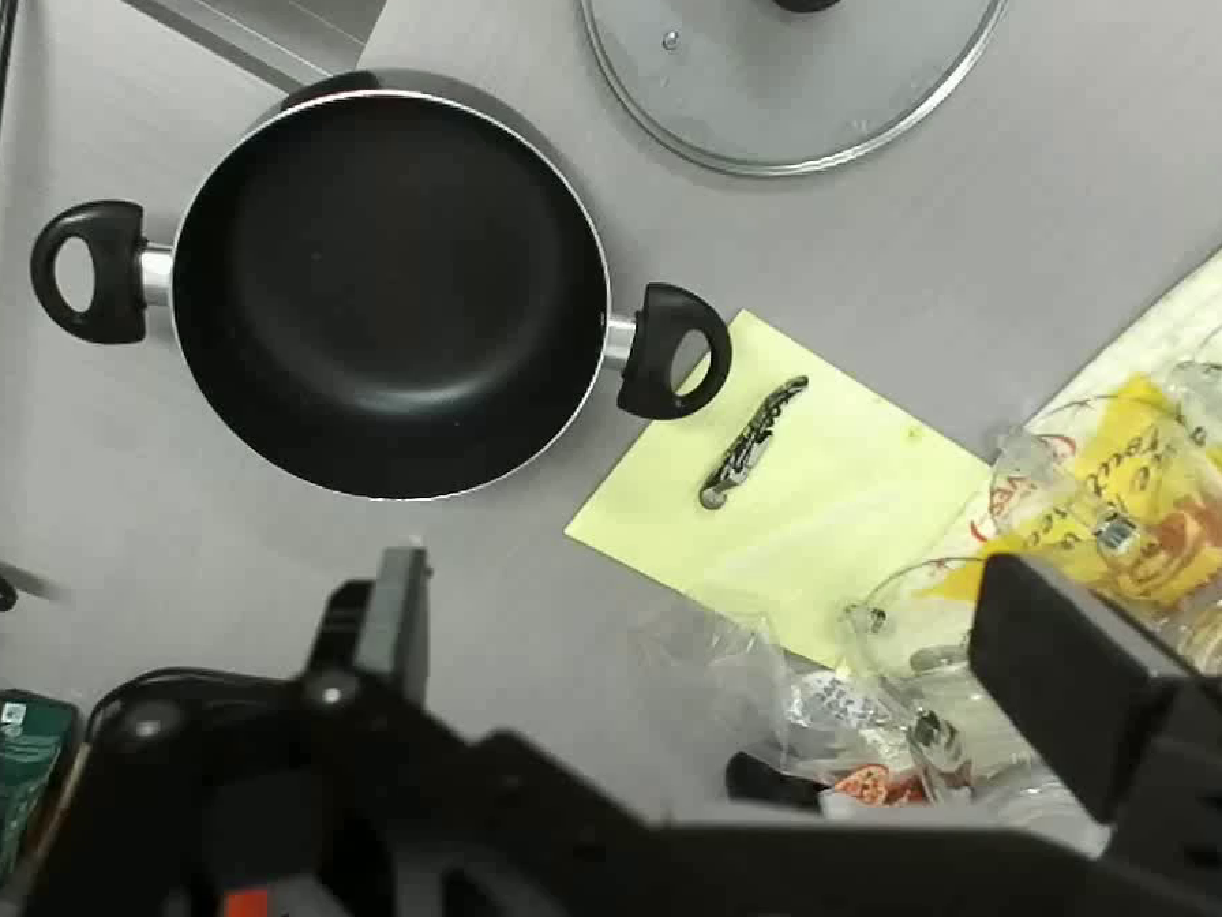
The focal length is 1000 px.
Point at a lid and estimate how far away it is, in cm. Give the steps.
Location: (771, 92)
Opposite edges: (606, 77), (962, 77)
Size in the image = 962 - 606 = 356 px
Physical size ≈ 21.3 cm
Depth = focal length · physical size / size in the image = 1000 · 21.3 / 356 = 59.8 cm
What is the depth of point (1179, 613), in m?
0.734
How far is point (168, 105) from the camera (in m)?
0.593
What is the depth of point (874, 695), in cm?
81.0
